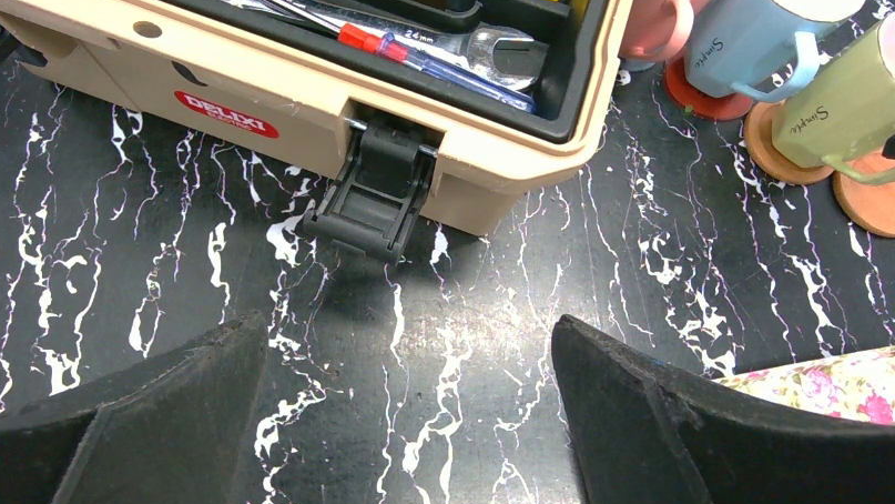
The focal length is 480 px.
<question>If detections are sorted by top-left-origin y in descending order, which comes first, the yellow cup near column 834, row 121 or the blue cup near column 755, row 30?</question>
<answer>The yellow cup.</answer>
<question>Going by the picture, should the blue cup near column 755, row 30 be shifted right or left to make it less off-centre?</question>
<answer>Left.</answer>
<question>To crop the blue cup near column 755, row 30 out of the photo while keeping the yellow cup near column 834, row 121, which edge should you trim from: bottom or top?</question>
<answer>Top.</answer>
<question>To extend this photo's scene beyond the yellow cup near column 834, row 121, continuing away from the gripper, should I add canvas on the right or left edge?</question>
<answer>Right.</answer>
